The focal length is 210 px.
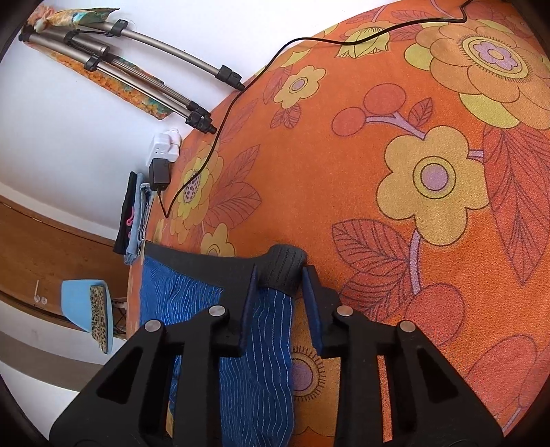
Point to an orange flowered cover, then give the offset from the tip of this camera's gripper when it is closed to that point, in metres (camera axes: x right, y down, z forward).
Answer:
(395, 120), offset (0.077, -0.099, -0.016)

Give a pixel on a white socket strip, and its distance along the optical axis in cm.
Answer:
[166,144], 39.1 cm

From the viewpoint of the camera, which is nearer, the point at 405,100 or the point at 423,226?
the point at 423,226

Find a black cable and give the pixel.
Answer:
[240, 93]

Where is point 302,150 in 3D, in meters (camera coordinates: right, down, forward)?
(0.021, -0.053, 0.164)

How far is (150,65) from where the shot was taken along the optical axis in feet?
0.82

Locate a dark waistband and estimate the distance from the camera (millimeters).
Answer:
(283, 270), 118 millimeters

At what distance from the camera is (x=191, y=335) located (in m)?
0.06

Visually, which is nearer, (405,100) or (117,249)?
(405,100)

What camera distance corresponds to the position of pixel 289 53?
237 millimetres

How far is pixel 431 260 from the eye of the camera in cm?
8.1

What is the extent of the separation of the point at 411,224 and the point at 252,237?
0.12 meters

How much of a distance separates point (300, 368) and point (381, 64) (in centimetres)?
23.8

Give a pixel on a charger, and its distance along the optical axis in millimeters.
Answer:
[160, 174], 406 millimeters

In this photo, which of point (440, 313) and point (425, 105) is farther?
point (425, 105)

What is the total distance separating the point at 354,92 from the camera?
5.61 inches

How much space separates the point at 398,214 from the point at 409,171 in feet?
0.09

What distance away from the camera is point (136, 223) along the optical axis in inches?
19.21

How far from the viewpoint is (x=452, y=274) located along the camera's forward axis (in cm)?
7.1

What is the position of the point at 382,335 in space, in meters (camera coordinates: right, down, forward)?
(0.040, 0.045, 0.064)

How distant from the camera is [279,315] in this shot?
0.11 metres

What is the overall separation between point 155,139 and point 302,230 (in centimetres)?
39.4
